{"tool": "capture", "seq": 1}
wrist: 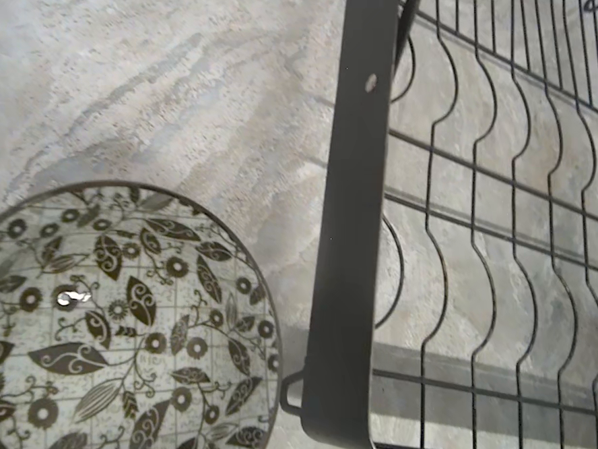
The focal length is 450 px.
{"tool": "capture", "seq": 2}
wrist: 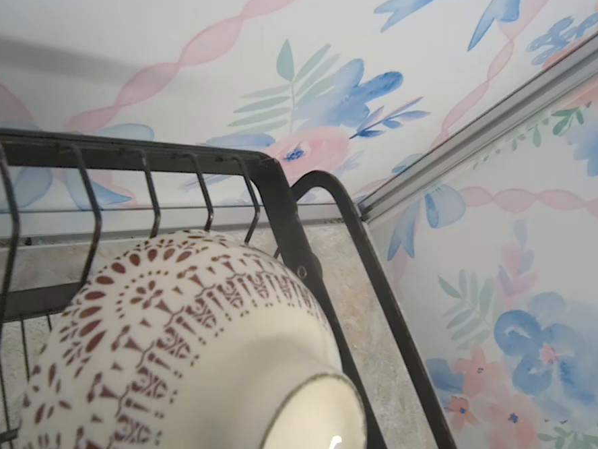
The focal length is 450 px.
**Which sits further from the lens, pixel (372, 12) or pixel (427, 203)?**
Given pixel (427, 203) and pixel (372, 12), the farther one from the lens is pixel (427, 203).

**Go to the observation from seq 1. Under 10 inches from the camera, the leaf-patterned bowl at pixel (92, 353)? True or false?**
true

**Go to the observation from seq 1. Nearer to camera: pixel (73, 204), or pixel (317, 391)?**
Looking at pixel (73, 204) and pixel (317, 391), the camera sits closer to pixel (73, 204).

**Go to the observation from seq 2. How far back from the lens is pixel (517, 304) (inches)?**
The depth of pixel (517, 304) is 24.8 inches.

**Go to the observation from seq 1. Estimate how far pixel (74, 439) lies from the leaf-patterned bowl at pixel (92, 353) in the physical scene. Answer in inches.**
Going straight from the leaf-patterned bowl at pixel (92, 353) to pixel (74, 439) covers 1.2 inches.

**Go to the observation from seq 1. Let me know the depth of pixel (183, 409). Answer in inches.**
Pixel (183, 409) sits 7.5 inches from the camera.

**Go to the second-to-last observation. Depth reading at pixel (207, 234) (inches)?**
The z-distance from the camera to pixel (207, 234) is 6.9 inches.

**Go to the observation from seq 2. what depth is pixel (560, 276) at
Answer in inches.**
Pixel (560, 276) is at a depth of 23.5 inches.

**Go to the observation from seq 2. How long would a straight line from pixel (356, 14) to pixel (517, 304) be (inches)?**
The Euclidean distance from pixel (356, 14) to pixel (517, 304) measures 17.7 inches.

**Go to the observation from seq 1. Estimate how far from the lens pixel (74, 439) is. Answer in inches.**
The z-distance from the camera to pixel (74, 439) is 6.8 inches.

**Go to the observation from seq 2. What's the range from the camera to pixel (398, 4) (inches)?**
In camera coordinates, pixel (398, 4) has a depth of 14.2 inches.

